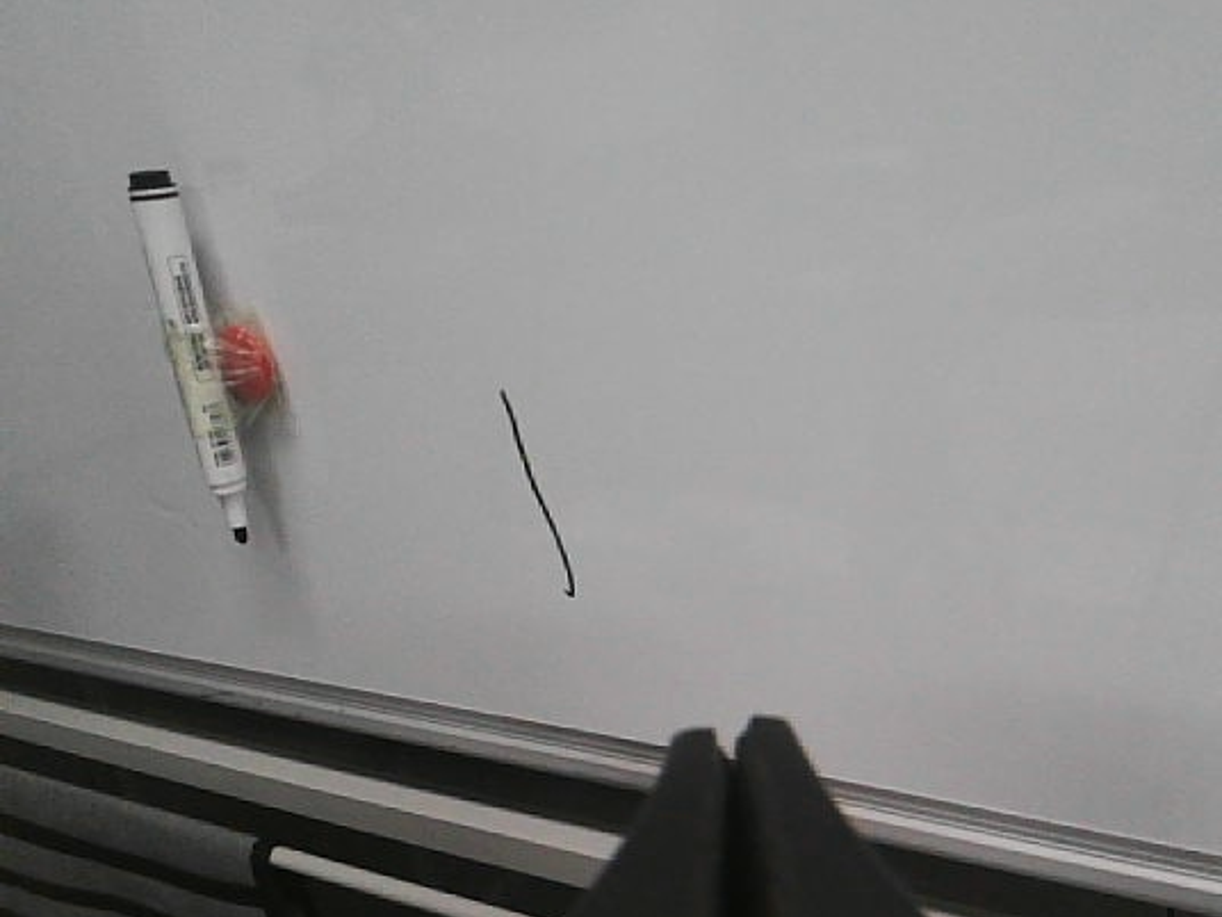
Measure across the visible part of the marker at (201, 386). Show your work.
Real size ≈ 13.5 cm
Edge pixels: (147, 171), (240, 541)
Size in pixels = sqrt((240 - 147)^2 + (541 - 171)^2) = 382 px
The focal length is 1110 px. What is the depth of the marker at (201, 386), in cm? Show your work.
Depth = focal length * real size / size in pixels = 1110 * 13.5 / 382 = 39.2 cm
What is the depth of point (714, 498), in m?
0.35
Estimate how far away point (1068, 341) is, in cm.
28.6
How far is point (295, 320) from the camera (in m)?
0.40
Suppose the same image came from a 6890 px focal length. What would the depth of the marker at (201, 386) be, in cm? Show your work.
Depth = focal length * real size / size in pixels = 6890 * 13.5 / 382 = 243.5 cm
